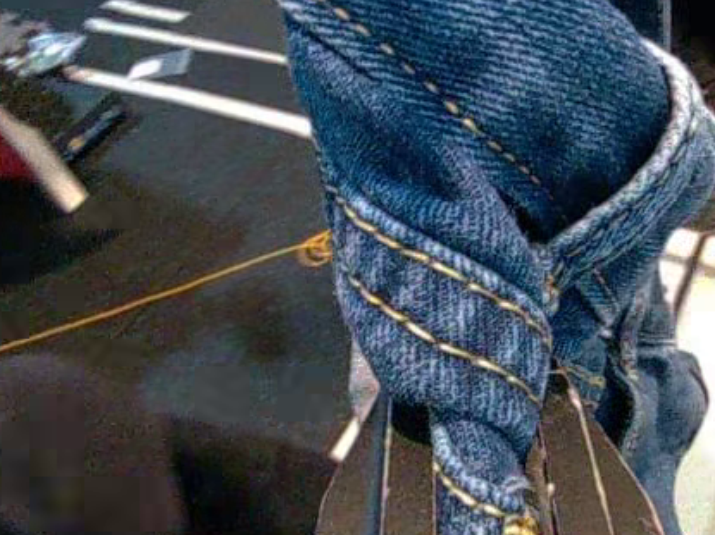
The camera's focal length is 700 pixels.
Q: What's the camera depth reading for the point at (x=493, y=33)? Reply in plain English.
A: About 74 millimetres.
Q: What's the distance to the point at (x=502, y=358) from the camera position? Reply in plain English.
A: 74 millimetres from the camera.
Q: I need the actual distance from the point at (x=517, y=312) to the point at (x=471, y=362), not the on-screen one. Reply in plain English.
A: Looks like 7 millimetres.
